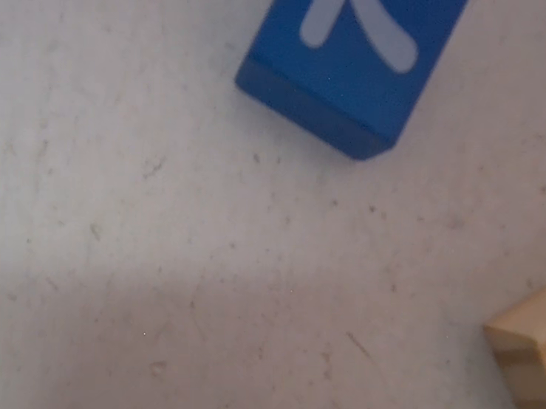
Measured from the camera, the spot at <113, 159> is 9 centimetres away.
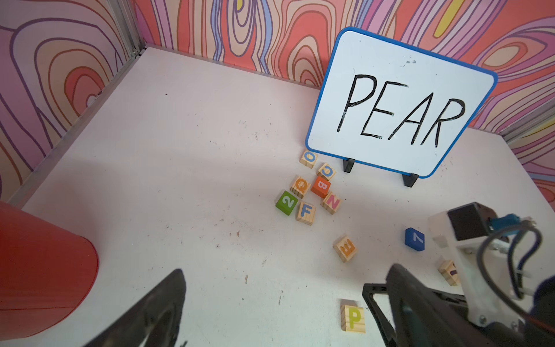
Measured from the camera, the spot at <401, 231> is 39 centimetres away.
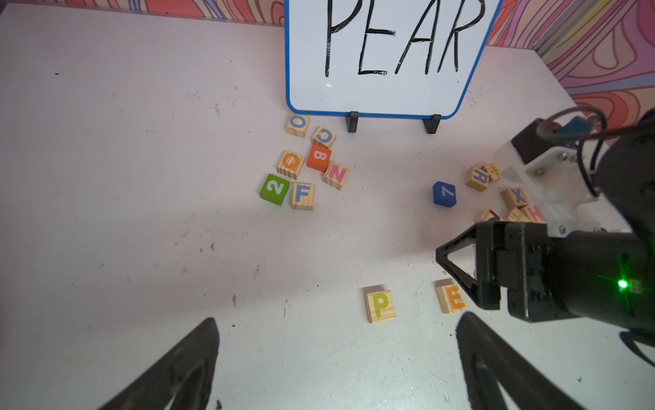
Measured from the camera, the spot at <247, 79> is 39 centimetres away.
